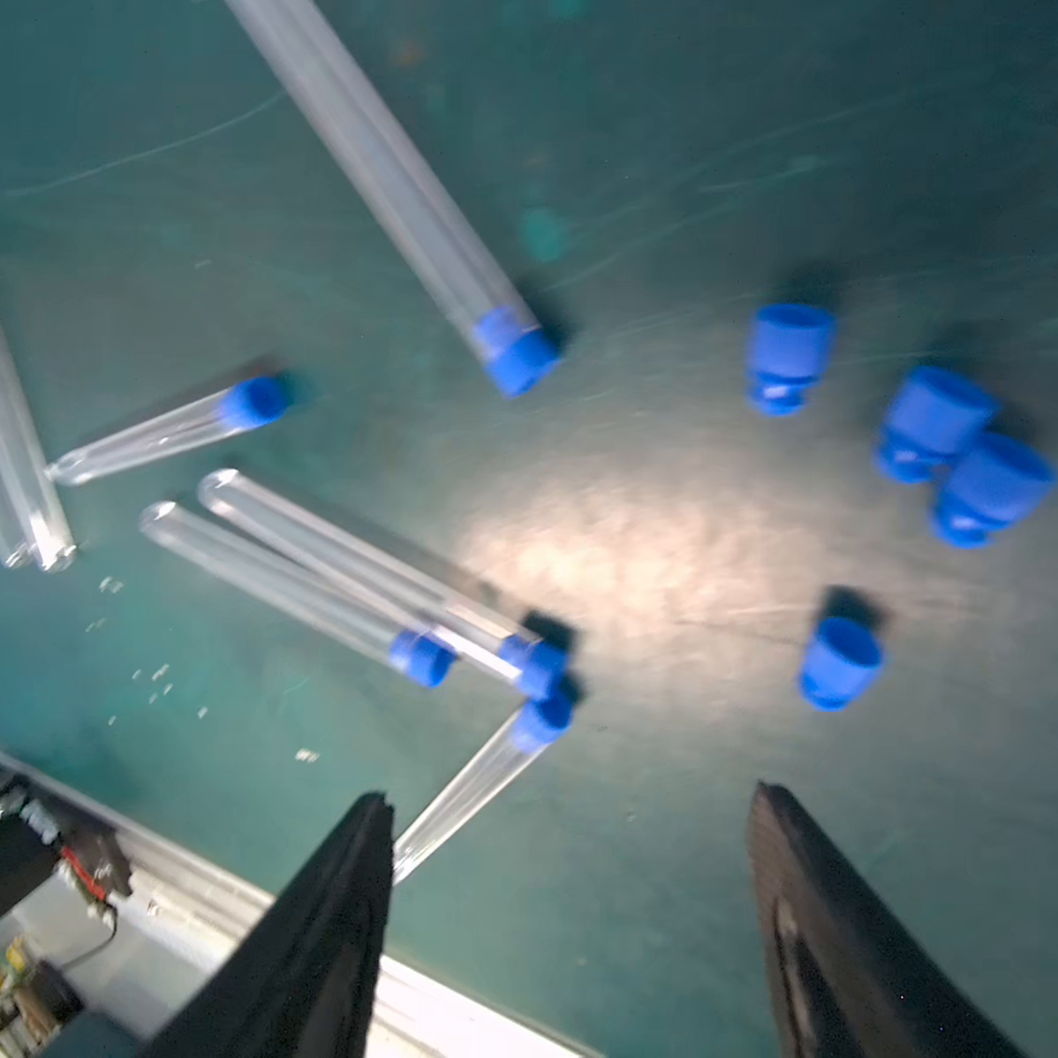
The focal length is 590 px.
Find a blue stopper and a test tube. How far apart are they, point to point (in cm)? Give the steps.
Blue stopper: at (938, 415), depth ≈ 11.6 cm
Test tube: at (313, 66), depth ≈ 16.1 cm
Offset in the image plane ≈ 16.8 cm
Depth offset = 16.1 - 11.6 = 4.5 cm
Distance = √(offset in the image plane² + depth offset²) = √(16.8² + 4.5²) = 17.4 cm
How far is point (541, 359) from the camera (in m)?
0.15
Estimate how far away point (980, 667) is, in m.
0.14
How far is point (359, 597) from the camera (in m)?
0.23
